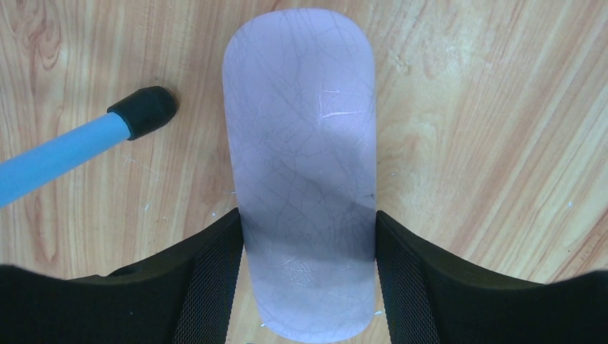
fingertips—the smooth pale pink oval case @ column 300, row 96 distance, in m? About 0.060 m.
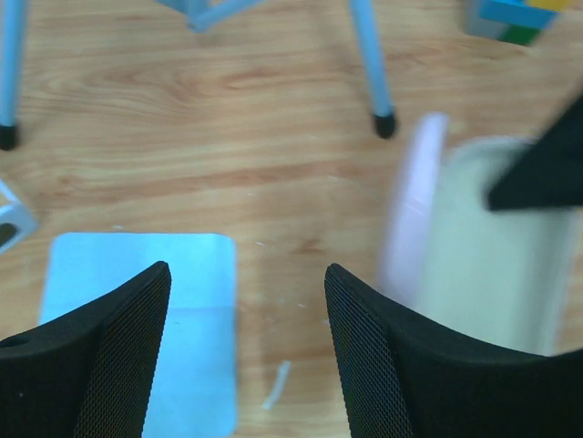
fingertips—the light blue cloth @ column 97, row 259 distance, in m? About 0.175 m.
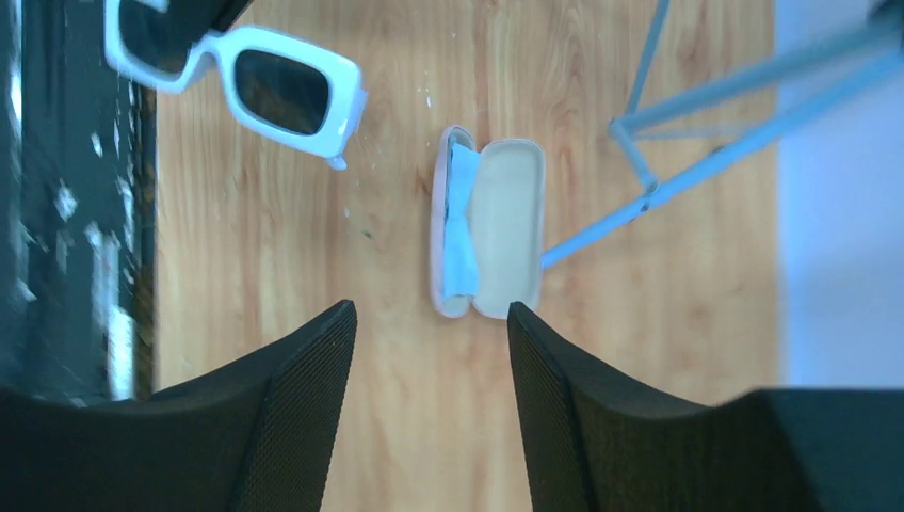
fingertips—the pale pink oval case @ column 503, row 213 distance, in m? About 0.283 m.
